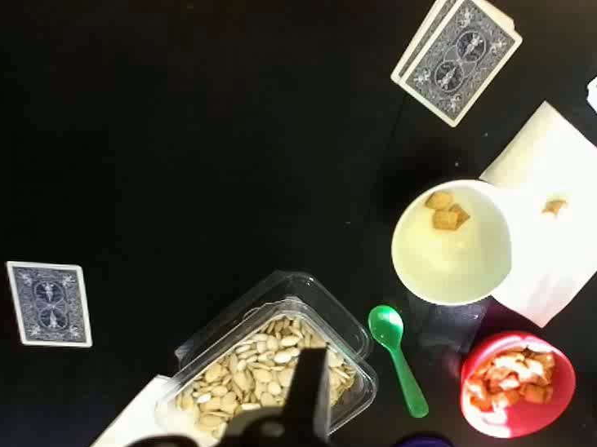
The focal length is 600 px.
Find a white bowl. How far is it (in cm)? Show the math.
Position in the image: (451, 263)
Opposite edges: (393, 264), (508, 226)
Apparent size = sqrt((508 - 393)^2 + (264 - 226)^2) = 121 px
Real size ≈ 11.3 cm
Depth = focal length * real size / apparent size = 600 * 11.3 / 121 = 56.0 cm
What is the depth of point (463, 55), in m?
0.494
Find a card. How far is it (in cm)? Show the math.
Position in the image: (47, 288)
Opposite edges: (14, 309), (85, 298)
Apparent size = sqrt((85 - 14)^2 + (309 - 298)^2) = 72 px
Real size ≈ 6.8 cm
Depth = focal length * real size / apparent size = 600 * 6.8 / 72 = 56.7 cm
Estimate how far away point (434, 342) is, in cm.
63.3
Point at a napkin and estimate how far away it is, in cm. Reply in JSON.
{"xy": [549, 168], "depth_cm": 54.5}
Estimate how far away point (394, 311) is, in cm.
60.7
